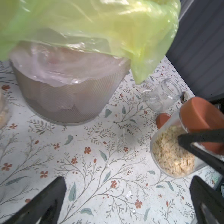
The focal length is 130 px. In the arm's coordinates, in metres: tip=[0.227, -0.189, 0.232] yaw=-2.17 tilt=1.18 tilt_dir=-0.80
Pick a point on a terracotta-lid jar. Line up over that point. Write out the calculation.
Terracotta-lid jar: at (172, 151)
Going straight down, the gripper lands at: (79, 203)
Offset right in the image: about 0.091 m
Offset up in the image: about 0.050 m
Image right, in the arm's axes = (cos(yaw), sin(yaw)) = (cos(-2.17), sin(-2.17)) = (-0.564, -0.826)
Image up, in the arm's axes = (-sin(yaw), cos(yaw)) = (0.826, -0.564)
Move = offset right * image right + offset up * image up = 0.091 * (-0.564, -0.826) + 0.050 * (0.826, -0.564) = (-0.010, -0.103) m
Goal = tip + move = (0.227, -0.189) + (-0.010, -0.103) = (0.217, -0.292) m
Distance to move = sqrt((-0.010)^2 + (-0.103)^2) = 0.103 m
Lined up before moving (within 0.02 m)? 0.103 >= 0.02, so no
